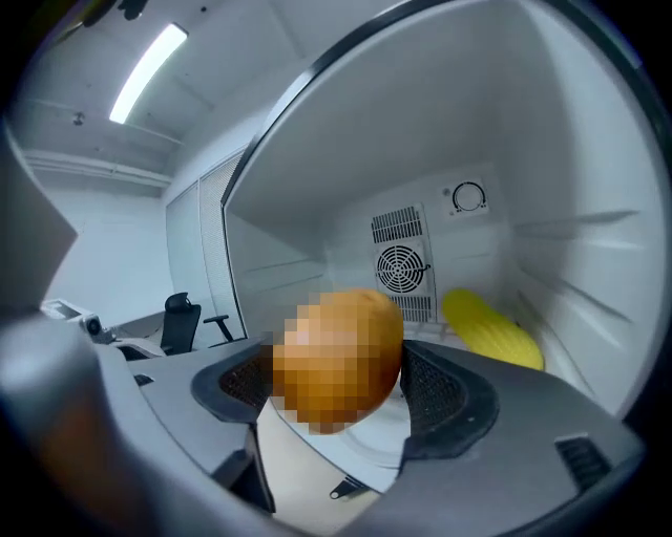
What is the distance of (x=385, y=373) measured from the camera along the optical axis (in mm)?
67

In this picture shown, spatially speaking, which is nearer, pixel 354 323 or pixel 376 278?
pixel 354 323

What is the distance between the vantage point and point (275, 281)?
0.913 ft

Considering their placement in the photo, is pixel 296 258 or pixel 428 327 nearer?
pixel 428 327

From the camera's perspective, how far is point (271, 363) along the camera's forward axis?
0.230ft

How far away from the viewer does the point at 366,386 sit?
2.38 inches

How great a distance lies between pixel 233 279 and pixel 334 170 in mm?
218

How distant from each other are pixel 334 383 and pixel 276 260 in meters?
0.258

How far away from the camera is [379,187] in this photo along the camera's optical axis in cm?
23.0

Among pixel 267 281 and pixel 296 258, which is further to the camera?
pixel 296 258

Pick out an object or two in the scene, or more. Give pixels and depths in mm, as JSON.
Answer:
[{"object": "orange", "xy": [338, 356], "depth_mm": 62}]

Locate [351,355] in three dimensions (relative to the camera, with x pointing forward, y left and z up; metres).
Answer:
(0.063, -0.006, -0.039)

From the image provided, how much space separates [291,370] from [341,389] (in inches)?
0.93

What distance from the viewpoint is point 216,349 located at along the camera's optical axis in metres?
0.055

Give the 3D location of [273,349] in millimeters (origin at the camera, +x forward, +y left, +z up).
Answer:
(71, 32, -43)

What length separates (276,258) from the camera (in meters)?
0.284

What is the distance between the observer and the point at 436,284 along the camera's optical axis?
0.222 metres

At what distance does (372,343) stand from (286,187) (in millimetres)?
200
